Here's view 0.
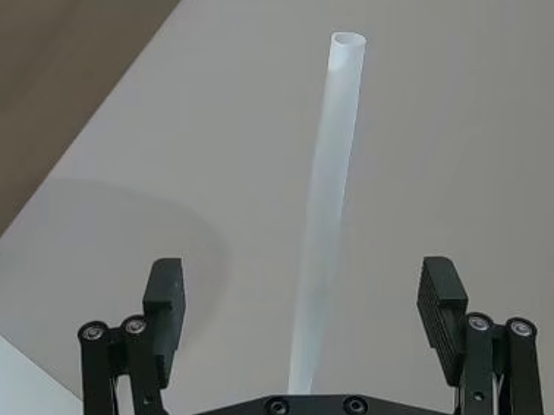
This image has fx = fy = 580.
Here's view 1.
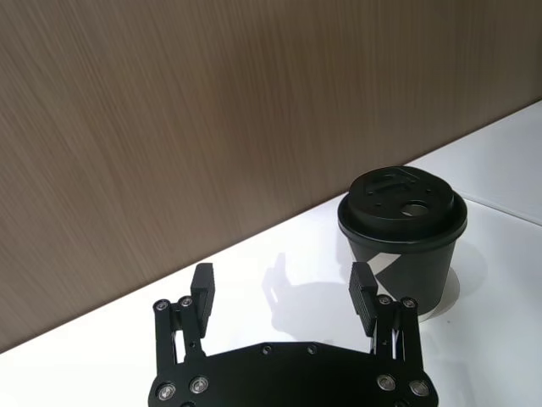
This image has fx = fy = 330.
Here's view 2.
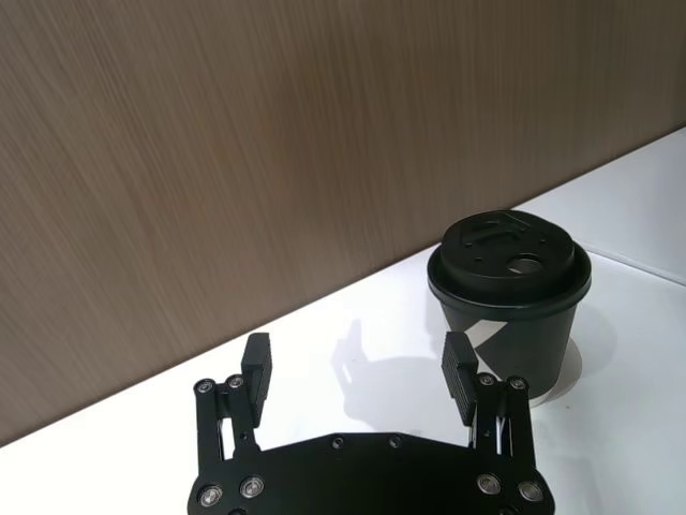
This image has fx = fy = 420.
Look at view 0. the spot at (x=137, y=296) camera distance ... 720 mm
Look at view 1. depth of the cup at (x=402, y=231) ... 211 mm
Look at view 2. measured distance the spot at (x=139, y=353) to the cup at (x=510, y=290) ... 309 mm
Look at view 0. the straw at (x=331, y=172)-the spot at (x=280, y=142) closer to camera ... the straw at (x=331, y=172)
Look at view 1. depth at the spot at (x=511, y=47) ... 517 mm
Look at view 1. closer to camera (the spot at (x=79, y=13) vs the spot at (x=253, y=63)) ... the spot at (x=79, y=13)
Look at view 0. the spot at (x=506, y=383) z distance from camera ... 147 mm
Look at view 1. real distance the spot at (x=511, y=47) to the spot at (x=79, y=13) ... 595 mm
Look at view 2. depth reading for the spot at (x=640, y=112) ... 551 mm
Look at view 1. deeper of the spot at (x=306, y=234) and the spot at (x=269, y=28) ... the spot at (x=306, y=234)
